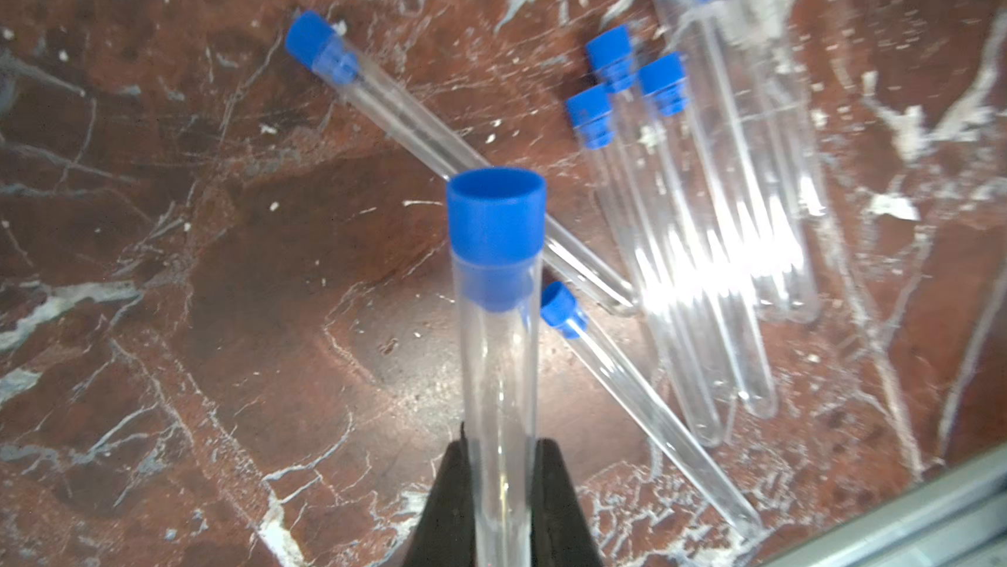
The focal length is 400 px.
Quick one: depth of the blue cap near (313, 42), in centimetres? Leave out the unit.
12.9
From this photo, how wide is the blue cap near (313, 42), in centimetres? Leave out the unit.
1.4
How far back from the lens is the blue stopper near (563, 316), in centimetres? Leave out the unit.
15.7
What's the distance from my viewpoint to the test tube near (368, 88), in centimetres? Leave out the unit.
14.1
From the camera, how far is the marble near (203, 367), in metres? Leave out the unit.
0.150
